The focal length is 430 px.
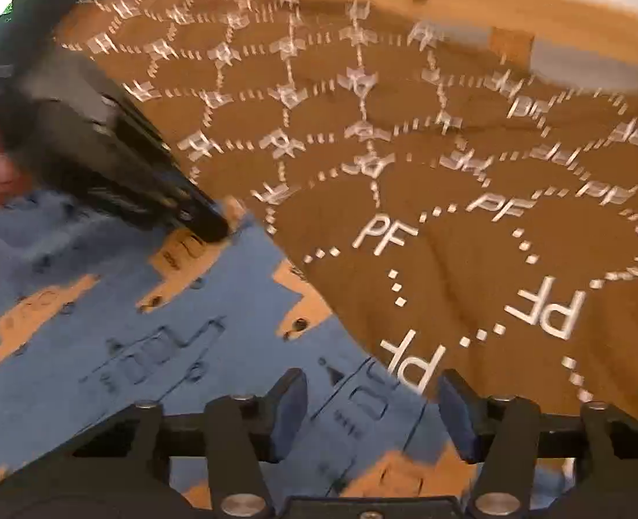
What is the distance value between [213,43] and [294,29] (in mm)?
93

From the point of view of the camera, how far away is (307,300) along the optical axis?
217 millimetres

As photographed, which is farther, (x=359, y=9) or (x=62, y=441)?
(x=359, y=9)

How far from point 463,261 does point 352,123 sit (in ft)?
0.66

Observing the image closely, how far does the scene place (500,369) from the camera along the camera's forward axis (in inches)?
6.78

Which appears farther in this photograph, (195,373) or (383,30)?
(383,30)

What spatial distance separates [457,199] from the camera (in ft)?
0.81

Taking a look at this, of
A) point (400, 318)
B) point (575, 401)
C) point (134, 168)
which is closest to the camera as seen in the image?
point (575, 401)

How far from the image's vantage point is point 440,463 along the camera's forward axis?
14.7cm

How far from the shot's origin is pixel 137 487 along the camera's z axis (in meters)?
0.06

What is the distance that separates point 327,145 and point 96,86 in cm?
19.8

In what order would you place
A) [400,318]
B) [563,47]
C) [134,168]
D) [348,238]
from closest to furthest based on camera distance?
[134,168], [400,318], [348,238], [563,47]

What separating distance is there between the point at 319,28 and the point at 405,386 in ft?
1.36

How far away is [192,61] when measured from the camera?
41.3 centimetres

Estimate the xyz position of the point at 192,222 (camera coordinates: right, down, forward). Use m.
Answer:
(-0.071, -0.020, 0.234)

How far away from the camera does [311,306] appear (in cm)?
21.3

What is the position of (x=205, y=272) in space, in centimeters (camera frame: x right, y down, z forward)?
(-6.3, 0.7, 23.6)

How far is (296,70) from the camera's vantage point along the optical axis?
0.41 m

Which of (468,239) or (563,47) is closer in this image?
(468,239)

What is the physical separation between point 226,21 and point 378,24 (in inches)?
7.11

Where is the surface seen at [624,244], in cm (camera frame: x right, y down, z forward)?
(15.6, -0.9, 18.3)

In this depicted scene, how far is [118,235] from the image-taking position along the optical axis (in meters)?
0.27

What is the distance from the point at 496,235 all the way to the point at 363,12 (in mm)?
361
